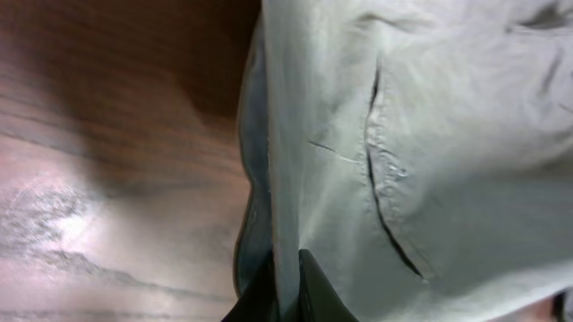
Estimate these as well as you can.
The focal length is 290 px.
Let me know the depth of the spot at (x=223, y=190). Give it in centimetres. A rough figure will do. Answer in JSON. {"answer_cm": 17}
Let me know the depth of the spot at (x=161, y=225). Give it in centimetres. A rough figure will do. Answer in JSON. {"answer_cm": 16}
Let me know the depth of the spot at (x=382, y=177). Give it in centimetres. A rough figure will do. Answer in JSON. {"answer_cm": 23}
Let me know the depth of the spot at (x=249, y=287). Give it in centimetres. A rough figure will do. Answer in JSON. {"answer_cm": 7}
